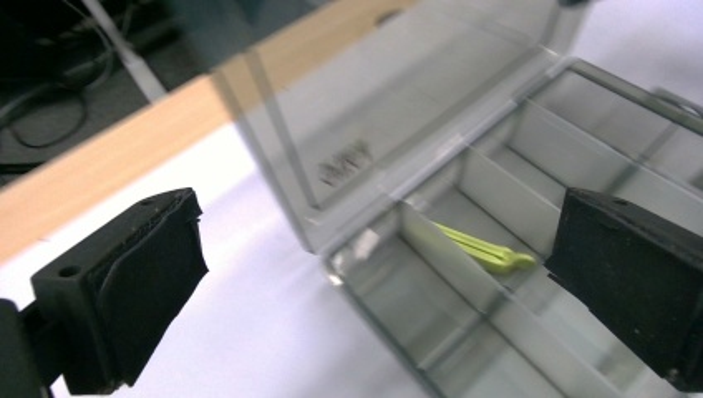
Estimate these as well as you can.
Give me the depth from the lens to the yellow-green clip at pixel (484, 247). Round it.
It's about 19 centimeters away.
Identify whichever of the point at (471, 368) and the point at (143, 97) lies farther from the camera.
The point at (143, 97) is further.
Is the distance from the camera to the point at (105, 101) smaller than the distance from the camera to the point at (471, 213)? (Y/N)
N
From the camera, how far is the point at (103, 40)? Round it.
Looks like 151 centimeters.
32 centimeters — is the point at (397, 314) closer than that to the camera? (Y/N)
Y
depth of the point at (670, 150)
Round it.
Around 20 centimeters.
